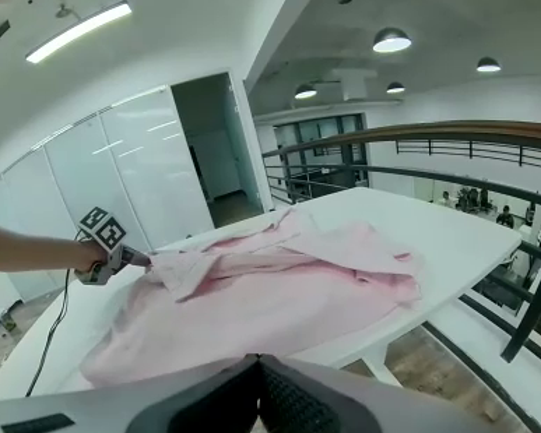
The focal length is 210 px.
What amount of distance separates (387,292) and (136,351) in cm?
37.4

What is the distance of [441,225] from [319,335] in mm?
405

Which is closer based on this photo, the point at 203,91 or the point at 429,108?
the point at 203,91

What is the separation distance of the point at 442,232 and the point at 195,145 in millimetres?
6146

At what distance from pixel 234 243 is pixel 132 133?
3162 millimetres

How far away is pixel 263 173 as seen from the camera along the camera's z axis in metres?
3.332

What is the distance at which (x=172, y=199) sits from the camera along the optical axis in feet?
10.038

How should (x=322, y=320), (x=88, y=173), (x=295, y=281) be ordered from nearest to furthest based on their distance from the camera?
(x=322, y=320) < (x=295, y=281) < (x=88, y=173)

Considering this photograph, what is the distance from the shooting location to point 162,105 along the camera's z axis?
2.733 metres

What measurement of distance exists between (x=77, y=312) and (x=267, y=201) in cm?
313.8

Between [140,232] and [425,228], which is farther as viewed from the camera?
[140,232]

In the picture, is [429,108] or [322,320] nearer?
[322,320]

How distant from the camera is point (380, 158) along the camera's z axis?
7088 mm

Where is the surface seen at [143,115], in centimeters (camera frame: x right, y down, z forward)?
(-178.9, -152.2, 268.0)

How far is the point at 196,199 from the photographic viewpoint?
10.401ft

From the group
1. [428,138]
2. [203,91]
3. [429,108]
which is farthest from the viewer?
[429,108]

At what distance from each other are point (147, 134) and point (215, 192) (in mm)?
3417

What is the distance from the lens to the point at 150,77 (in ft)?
8.424

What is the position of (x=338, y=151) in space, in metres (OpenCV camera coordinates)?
(2.432, -2.362, 7.393)

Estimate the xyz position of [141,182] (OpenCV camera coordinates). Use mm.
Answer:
(-1908, -568, 2873)

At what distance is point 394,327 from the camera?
205 millimetres

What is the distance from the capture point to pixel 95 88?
7.690 feet

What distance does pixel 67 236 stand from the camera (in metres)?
2.603
